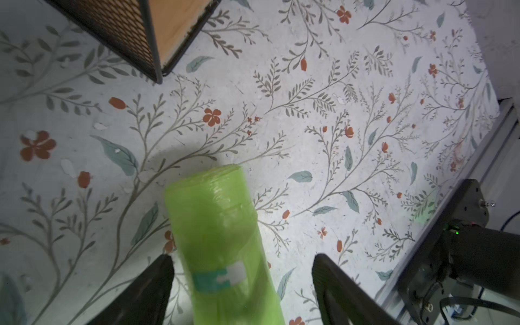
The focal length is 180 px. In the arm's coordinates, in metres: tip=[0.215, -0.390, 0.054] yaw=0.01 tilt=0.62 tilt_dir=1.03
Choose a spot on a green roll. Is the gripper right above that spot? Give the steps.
Green roll: pixel (214, 225)
Going straight down, the gripper lands at: (246, 262)
Gap right in the picture ≈ -0.018 m
Gap up in the picture ≈ 0.020 m
Picture right, in the arm's axes = (cos(yaw), sin(yaw)) = (cos(0.01), sin(0.01)) = (1.000, 0.010)
Picture up, in the arm's axes = (-sin(yaw), cos(yaw)) = (-0.010, 1.000)
Move = gap right × picture right + gap up × picture up = -0.018 × (1.000, 0.010) + 0.020 × (-0.010, 1.000) = (-0.018, 0.020) m
Goal = tip + move = (0.215, -0.390) + (-0.018, 0.020) = (0.197, -0.370) m
Distance to move = √((-0.018)² + 0.020²) = 0.027 m
Lined up (within 0.02 m)? 0.027 ≥ 0.02, so no
